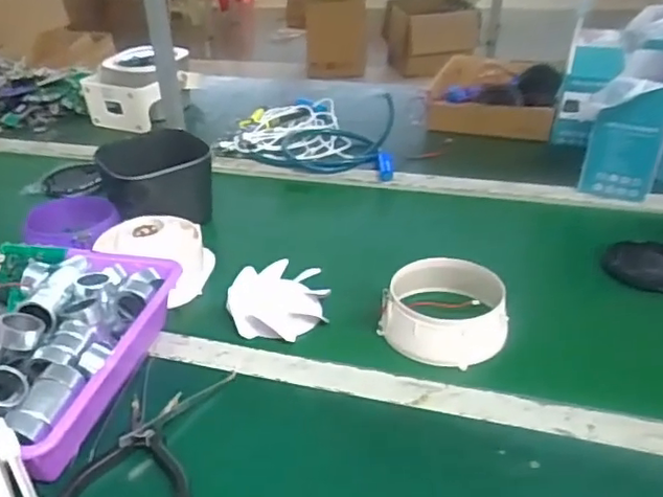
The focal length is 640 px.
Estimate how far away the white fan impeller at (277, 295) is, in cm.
70.2
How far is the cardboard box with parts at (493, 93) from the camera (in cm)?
110.3
